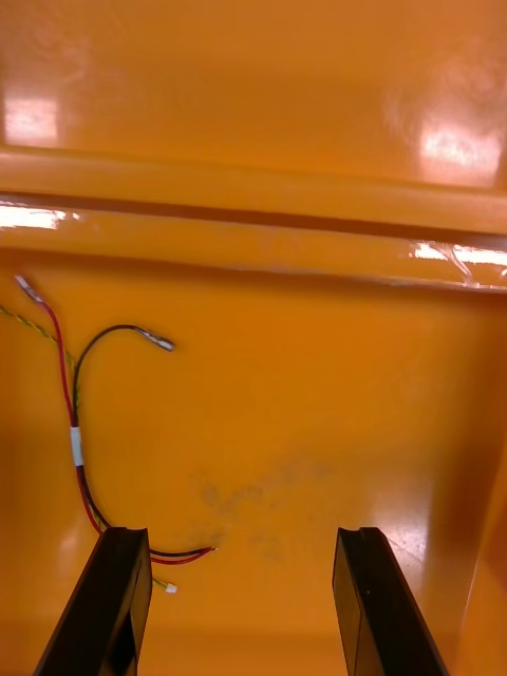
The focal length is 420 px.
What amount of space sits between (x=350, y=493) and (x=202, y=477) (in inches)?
3.44

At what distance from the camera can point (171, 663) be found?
0.871 ft

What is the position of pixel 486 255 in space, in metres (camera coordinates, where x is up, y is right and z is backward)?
(0.030, 0.088, -0.151)

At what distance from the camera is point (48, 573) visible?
24.8 cm

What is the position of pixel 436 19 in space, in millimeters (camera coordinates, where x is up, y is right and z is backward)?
(149, 90, -193)

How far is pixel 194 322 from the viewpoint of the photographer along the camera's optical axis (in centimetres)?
21.9

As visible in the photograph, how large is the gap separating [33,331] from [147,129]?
0.12m

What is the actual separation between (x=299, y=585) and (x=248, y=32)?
0.30 metres

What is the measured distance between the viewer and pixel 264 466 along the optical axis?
0.24m

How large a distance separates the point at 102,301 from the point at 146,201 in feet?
0.28

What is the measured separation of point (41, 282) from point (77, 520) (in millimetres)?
138

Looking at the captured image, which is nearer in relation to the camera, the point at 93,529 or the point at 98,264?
the point at 98,264

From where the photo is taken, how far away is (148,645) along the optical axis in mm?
261

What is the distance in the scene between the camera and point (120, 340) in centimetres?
22.0

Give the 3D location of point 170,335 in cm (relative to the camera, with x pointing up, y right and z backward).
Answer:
(0.1, -3.9, -22.0)

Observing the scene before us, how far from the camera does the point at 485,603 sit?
0.834ft

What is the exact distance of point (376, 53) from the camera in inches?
7.69

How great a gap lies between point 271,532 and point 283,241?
181mm

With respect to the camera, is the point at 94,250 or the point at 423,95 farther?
the point at 423,95

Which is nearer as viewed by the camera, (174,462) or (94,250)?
(94,250)

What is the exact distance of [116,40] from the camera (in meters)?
0.19

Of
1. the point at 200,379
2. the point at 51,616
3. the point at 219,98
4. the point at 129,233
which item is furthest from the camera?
the point at 51,616

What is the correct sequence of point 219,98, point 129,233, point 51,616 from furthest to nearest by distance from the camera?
point 51,616, point 219,98, point 129,233
